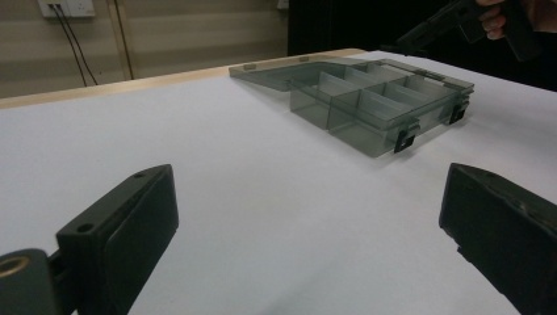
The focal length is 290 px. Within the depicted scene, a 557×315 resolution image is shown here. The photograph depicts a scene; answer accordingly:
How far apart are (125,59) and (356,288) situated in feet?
4.866

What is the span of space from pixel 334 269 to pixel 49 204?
0.647ft

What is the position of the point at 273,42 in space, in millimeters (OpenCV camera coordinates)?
(-32, -752, 1855)

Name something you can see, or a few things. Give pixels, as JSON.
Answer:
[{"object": "box", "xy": [373, 106]}]

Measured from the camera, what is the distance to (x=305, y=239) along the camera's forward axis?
0.614 feet

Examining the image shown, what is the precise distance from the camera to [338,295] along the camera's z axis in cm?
15.6

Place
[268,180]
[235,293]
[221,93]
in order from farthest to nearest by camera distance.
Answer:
[221,93], [268,180], [235,293]

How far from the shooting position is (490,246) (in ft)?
0.241

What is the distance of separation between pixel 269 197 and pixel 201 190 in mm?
52

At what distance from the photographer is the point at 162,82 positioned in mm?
457

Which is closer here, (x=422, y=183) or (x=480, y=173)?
(x=480, y=173)

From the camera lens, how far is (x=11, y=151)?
241 mm

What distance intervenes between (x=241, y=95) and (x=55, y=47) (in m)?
1.179

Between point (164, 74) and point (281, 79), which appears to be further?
point (164, 74)

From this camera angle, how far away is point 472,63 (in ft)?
3.028

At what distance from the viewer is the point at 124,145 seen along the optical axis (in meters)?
0.261

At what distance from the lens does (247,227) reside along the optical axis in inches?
7.56

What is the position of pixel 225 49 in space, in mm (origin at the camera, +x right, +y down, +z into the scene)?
(-310, -629, 1646)
